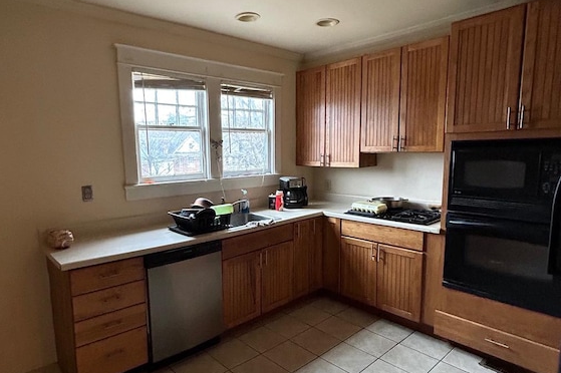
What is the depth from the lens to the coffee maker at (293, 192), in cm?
358.8
